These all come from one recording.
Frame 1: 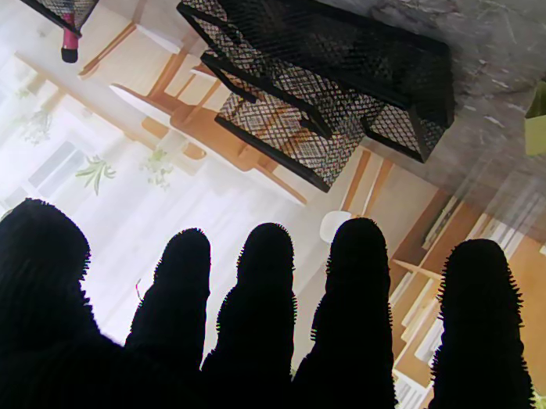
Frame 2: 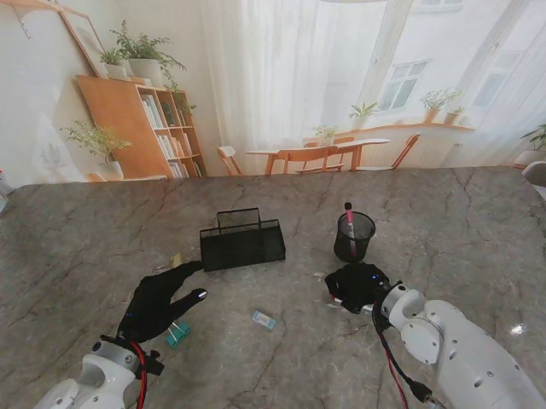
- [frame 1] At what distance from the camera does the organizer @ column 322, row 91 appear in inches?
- Around 11.4 inches.
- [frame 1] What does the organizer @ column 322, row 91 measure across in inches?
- Around 4.6 inches.
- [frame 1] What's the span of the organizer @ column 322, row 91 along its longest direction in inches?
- Around 7.3 inches.
